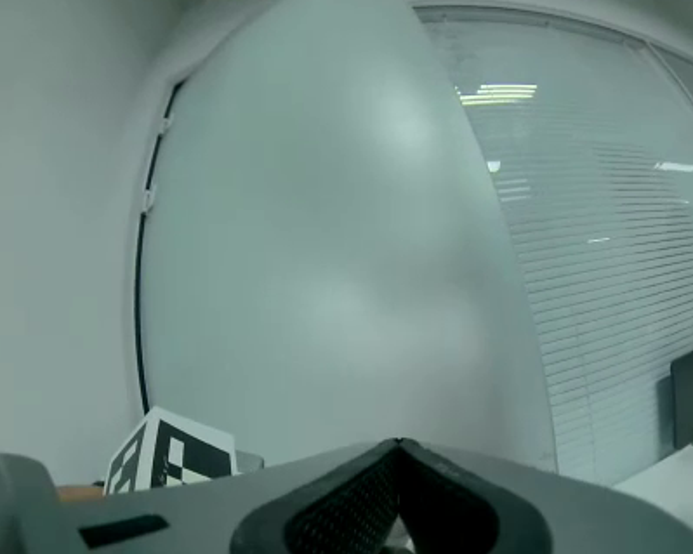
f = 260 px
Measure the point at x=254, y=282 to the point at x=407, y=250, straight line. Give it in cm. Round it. 35 centimetres
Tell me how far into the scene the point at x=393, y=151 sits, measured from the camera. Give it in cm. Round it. 61 centimetres
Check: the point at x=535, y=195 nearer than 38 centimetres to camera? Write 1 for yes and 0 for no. 0
